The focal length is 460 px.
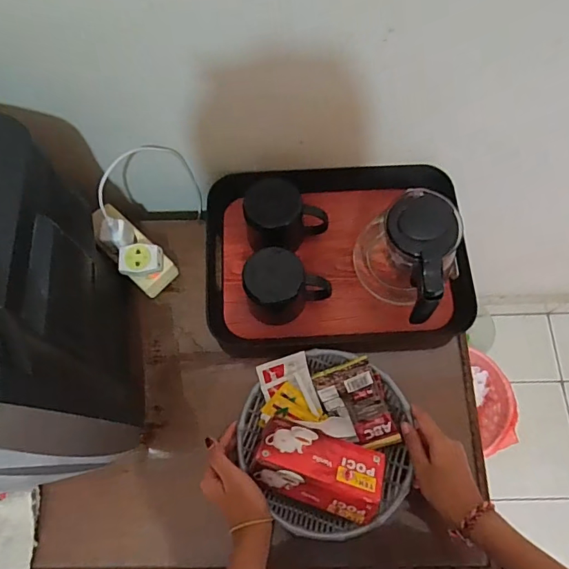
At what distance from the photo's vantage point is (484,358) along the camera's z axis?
1102mm

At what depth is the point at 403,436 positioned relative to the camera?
21.80 inches

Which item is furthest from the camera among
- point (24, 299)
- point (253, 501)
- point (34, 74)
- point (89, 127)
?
point (89, 127)

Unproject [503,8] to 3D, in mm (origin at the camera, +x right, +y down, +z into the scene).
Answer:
(448, -563, 946)

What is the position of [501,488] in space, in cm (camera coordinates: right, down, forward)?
(60.1, 56.5, 128.5)

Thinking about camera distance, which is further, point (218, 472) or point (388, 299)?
point (388, 299)

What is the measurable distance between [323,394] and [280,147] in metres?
0.34

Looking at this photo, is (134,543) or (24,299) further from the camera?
(134,543)

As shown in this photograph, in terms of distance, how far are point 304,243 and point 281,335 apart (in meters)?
0.13

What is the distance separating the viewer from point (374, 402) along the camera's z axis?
1.840ft

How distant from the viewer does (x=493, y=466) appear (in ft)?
4.30

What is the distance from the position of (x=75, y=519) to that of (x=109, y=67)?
562mm

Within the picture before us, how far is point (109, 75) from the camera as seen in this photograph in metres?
0.58

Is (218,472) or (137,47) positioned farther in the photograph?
(137,47)

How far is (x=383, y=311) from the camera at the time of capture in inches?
25.56

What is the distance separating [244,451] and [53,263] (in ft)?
0.99

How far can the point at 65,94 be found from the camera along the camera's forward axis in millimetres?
577

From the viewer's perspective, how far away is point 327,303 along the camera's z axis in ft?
2.15

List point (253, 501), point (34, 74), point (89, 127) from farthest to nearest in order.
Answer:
point (89, 127), point (34, 74), point (253, 501)

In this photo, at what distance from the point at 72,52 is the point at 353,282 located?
0.46m

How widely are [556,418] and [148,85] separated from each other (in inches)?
51.48

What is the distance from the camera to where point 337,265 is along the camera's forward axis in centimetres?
65.7

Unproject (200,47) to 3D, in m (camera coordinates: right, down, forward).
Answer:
(-0.103, -0.291, 0.569)
